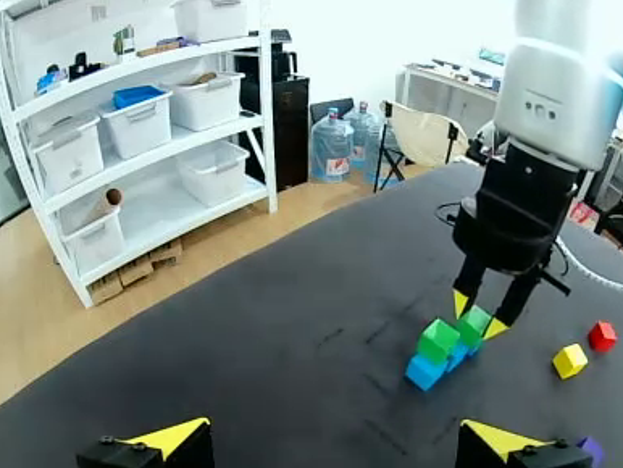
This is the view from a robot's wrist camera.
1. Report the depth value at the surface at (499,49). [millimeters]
2321 millimeters.
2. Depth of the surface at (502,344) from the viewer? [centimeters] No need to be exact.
35 centimeters.
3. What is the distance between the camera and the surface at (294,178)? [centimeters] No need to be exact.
210 centimeters.
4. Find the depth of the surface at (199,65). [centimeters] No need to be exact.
164 centimeters.
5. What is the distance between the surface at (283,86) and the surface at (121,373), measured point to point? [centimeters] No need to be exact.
171 centimeters.
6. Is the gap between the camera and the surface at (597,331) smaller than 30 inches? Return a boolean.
True
